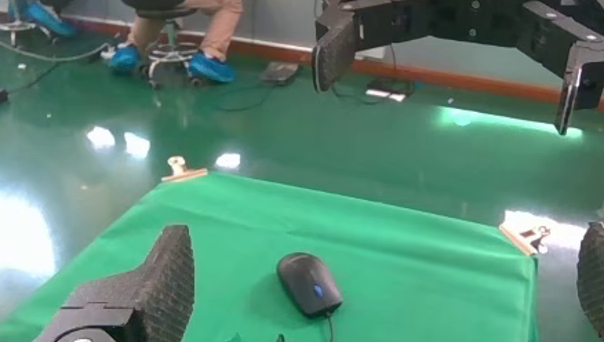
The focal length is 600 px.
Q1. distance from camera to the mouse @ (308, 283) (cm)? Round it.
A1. 74cm

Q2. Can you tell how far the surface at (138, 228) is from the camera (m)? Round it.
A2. 0.87m

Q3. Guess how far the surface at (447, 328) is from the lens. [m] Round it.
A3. 0.69m

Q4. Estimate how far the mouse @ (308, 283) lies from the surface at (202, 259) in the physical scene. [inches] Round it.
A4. 6in

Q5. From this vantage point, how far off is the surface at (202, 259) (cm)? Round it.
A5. 81cm

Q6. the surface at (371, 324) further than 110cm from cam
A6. Nope

